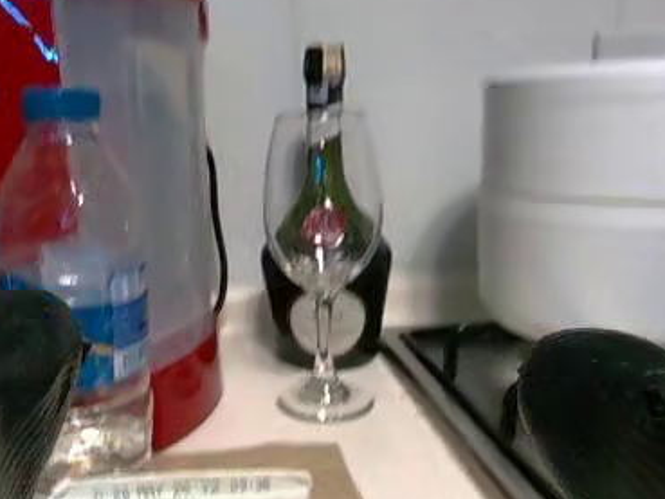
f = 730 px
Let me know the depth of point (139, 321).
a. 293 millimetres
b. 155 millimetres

a

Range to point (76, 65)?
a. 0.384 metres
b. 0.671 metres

a

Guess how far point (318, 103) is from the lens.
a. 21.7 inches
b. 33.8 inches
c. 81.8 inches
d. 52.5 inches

a

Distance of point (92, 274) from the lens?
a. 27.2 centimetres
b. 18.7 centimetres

a

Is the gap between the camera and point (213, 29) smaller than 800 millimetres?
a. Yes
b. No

a

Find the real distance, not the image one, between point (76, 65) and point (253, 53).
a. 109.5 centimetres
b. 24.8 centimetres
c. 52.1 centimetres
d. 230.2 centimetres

b

